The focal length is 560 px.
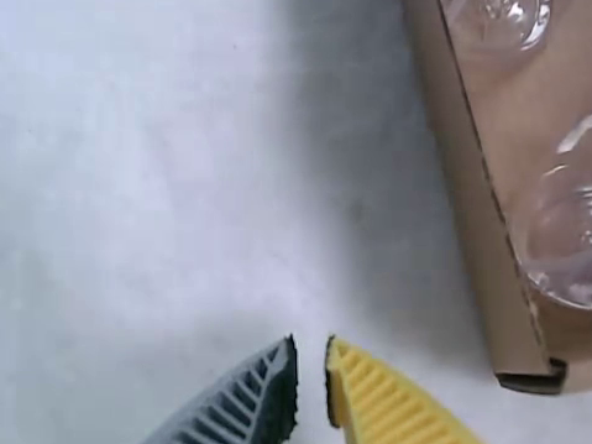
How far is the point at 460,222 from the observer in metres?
0.156

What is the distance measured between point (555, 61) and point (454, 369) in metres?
0.099

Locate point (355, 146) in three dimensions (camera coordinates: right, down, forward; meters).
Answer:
(0.018, -0.023, 0.173)

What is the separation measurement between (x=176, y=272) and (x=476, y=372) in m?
0.092

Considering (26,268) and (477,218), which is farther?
(26,268)

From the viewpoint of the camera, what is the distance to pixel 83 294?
0.169 m

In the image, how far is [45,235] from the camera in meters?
0.175

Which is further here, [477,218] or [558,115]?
[558,115]

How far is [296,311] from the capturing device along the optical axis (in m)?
0.161

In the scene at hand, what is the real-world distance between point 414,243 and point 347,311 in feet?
0.093

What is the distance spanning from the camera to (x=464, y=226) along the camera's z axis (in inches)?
6.06

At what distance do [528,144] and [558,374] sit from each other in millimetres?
77

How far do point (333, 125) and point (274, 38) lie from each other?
1.41 inches

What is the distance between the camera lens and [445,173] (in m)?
0.164

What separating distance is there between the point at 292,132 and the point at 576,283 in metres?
0.095

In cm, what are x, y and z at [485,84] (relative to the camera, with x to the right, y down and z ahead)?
(5.8, -4.2, 17.1)

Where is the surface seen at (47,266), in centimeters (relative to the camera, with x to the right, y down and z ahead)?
(-7.4, 1.4, 17.3)

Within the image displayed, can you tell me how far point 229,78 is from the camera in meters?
0.183

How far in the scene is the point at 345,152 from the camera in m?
0.173

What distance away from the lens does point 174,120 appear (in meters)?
0.181
